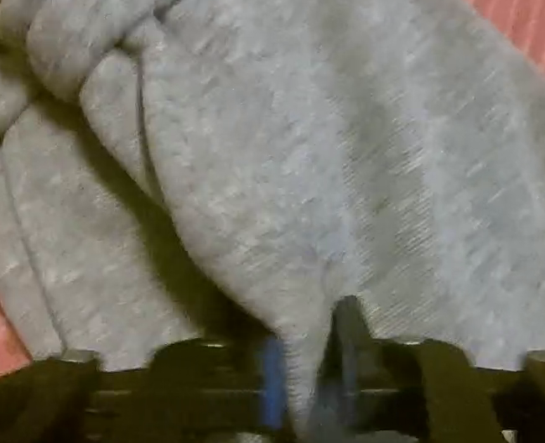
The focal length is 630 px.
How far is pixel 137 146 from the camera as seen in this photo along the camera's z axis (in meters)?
0.14

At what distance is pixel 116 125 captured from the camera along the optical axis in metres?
0.14

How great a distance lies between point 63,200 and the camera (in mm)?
150

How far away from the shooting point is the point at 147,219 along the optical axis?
0.486 ft

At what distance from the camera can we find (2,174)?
155mm

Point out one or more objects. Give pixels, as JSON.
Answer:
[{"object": "grey pants", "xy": [268, 111]}]
